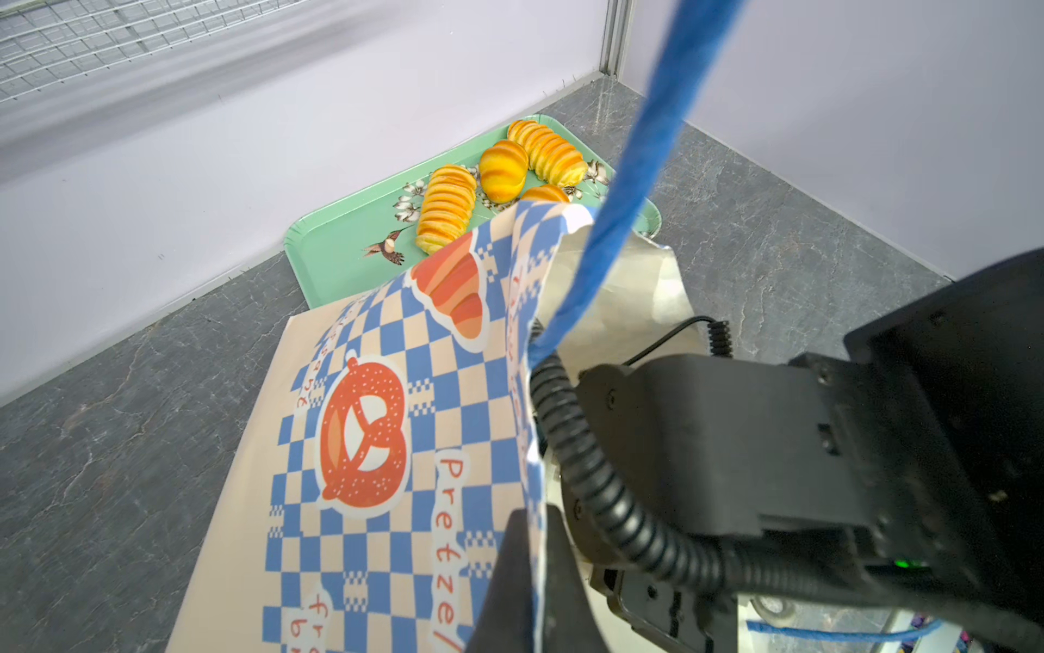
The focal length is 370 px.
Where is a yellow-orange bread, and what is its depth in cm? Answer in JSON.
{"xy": [556, 161], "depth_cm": 52.2}
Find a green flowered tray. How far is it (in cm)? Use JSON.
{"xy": [346, 248], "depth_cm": 49.8}
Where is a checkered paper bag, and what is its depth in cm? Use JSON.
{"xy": [386, 468], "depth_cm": 14.7}
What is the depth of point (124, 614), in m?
0.32
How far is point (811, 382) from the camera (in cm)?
11.0
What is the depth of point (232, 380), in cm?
41.5
